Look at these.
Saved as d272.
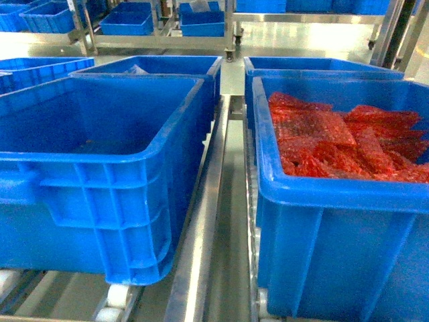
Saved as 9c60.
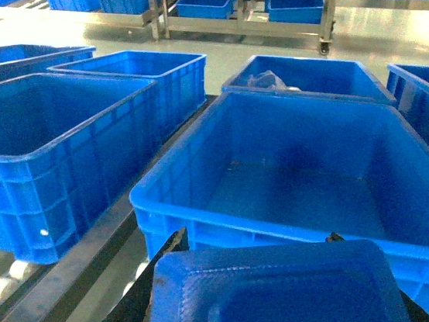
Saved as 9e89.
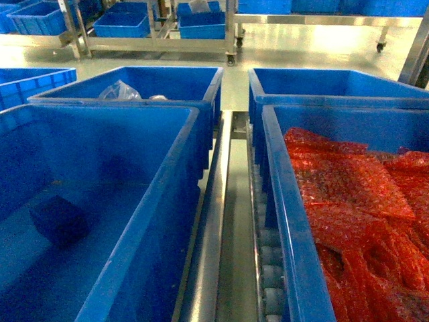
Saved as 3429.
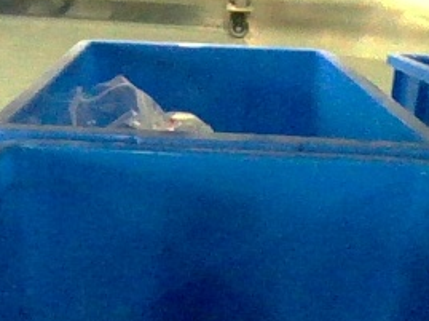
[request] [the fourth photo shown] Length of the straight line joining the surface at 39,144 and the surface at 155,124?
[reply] I'd say 241 mm.
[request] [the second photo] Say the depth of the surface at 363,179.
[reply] Close to 617 mm.
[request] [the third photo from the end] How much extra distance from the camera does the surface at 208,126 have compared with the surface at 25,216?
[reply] I'd say 104 mm.
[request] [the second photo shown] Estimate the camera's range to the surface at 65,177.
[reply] That's 422 mm.
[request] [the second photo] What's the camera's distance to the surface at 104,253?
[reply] Around 432 mm.
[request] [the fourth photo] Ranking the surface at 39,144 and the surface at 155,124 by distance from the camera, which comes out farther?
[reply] I think the surface at 155,124.
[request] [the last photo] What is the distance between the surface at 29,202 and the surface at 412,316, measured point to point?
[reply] ~286 mm
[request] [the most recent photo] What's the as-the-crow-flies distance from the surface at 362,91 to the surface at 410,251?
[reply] They're about 266 mm apart.
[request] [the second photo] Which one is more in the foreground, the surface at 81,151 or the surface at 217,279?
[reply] The surface at 217,279 is nearer the lens.
